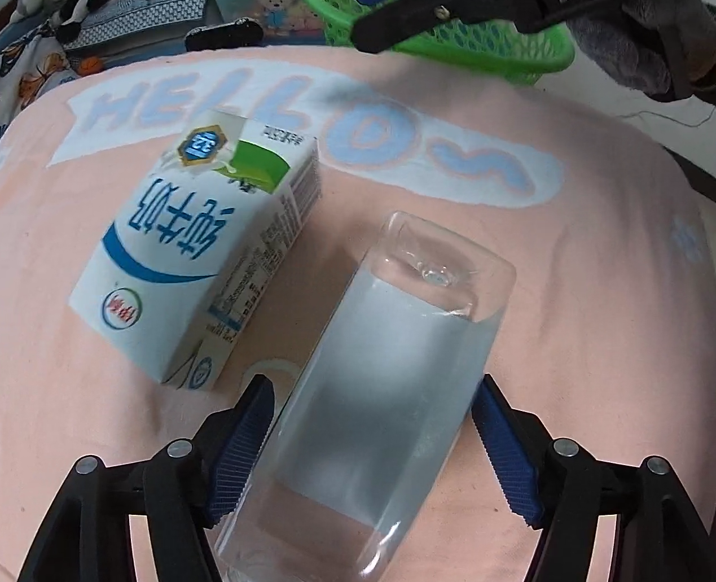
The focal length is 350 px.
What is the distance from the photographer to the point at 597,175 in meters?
0.183

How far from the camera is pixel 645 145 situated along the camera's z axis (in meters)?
0.201

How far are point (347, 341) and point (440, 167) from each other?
0.381 ft

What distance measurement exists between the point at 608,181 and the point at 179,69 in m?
0.333

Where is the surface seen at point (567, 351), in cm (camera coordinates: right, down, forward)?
(10.1, 2.9, 14.4)

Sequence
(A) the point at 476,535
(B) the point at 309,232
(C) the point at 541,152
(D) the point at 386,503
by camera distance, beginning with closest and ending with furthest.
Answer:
(D) the point at 386,503 < (A) the point at 476,535 < (B) the point at 309,232 < (C) the point at 541,152

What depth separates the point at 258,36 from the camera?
62.4 centimetres

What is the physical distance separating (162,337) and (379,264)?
0.267ft

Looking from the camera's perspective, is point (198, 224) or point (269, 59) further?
point (269, 59)

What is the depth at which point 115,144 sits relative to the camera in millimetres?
185

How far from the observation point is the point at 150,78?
0.685ft

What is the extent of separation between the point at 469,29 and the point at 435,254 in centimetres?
41.8

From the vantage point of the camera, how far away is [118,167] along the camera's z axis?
0.178 metres

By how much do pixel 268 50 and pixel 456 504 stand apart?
0.310m

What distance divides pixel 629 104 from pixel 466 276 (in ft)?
4.422

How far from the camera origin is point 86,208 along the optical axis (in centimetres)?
16.8

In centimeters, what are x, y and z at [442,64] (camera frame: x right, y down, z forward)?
(6.0, -16.6, 20.9)

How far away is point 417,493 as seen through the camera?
3.76 inches

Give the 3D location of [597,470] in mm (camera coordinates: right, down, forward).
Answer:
(55, 42, 58)

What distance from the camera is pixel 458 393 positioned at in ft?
0.350

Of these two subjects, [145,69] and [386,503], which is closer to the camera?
[386,503]

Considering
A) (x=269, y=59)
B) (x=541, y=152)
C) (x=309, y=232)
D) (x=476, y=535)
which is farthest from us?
(x=269, y=59)

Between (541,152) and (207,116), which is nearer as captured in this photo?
(207,116)
